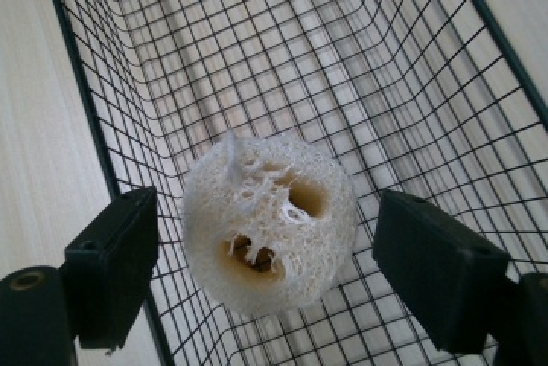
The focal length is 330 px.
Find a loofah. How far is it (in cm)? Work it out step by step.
Pixel: (268, 199)
Edge pixels: (269, 139), (269, 313)
Apparent size = 313 - 139 = 174 px
Real size ≈ 5.0 cm
Depth = focal length × real size / apparent size = 330 × 5.0 / 174 = 9.5 cm
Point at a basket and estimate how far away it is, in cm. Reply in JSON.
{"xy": [390, 80], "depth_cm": 19.1}
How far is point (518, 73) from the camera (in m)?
0.114
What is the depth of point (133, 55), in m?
0.220
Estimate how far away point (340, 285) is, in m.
0.180
